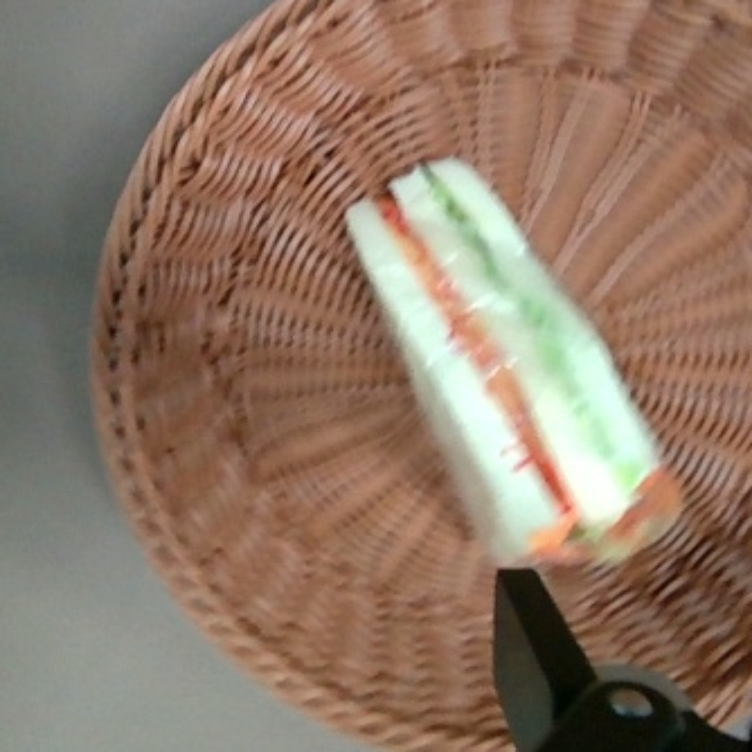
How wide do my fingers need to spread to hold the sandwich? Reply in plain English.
It's about 5.6 cm across.
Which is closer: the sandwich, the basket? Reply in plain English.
The sandwich is closer to the camera.
